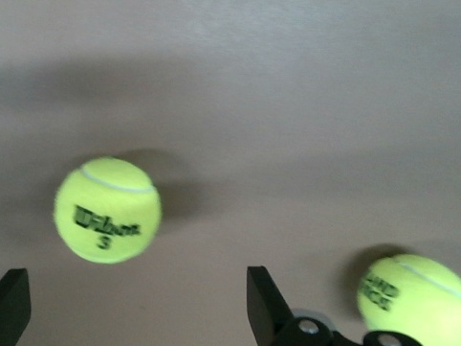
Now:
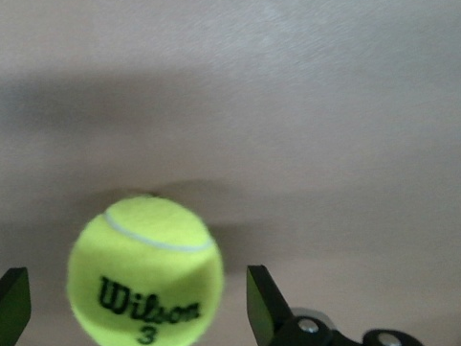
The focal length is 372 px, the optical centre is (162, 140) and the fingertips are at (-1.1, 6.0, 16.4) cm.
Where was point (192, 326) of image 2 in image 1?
[135, 240]
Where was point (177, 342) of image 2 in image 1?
[126, 250]
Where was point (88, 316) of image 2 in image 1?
[67, 231]
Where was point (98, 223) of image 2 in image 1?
[74, 173]
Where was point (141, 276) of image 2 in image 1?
[100, 205]
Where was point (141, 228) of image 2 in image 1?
[102, 176]
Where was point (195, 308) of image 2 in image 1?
[136, 227]
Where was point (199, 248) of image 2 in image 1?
[141, 191]
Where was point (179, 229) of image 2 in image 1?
[128, 178]
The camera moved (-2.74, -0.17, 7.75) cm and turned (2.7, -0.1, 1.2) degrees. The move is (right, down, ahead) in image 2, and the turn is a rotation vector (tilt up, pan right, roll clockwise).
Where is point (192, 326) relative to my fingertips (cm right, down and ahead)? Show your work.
In image 1: (135, 240)
Lens distortion: small
With the camera's turn undone = (135, 240) rotated by (-2.7, 0.1, -1.2) degrees = (138, 260)
Parallax in y = 260 - 326 = -66 px
Pixels from centre = 260 - 140 = 120 px
Depth = (focal length · move down - pixels from centre · move ahead) / parallax = (372 · (-0.17) - 120 · 7.75) / (-66) = (-63.24 - 930) / (-66) = -993.24 / (-66) = 15.0 cm
Right of the camera = (x - centre x) · depth / focal length = (192 - 162) · 15.0 / 372 = 1.2 cm
Down from the camera = (y - centre y) · depth / focal length = (326 - 140) · 15.0 / 372 = 7.5 cm
Offset = (right, down, depth) - fingertips = (1.2, 7.5, 15.0) - (-1.1, 6.0, 16.4) = (2.3, 1.5, -1.4) cm
Would the fingertips close on that exact spot? maybe
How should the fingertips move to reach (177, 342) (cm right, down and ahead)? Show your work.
In image 1: (126, 250)
Lens distortion: small
With the camera's turn undone = (126, 250) rotated by (-2.7, 0.1, -1.2) degrees = (129, 270)
Parallax in y = 270 - 342 = -72 px
Pixels from centre = 270 - 140 = 130 px
Depth = (focal length · move down - pixels from centre · move ahead) / parallax = (372 · (-0.17) - 130 · 7.75) / (-72) = (-63.24 - 1007.5) / (-72) = -1070.74 / (-72) = 14.9 cm
Right of the camera = (x - centre x) · depth / focal length = (177 - 162) · 14.9 / 372 = 0.6 cm
Down from the camera = (y - centre y) · depth / focal length = (342 - 140) · 14.9 / 372 = 8.1 cm
Offset = (right, down, depth) - fingertips = (0.6, 8.1, 14.9) - (-1.1, 6.0, 16.4) = (1.7, 2.1, -1.5) cm
Would the fingertips close on that exact spot? no
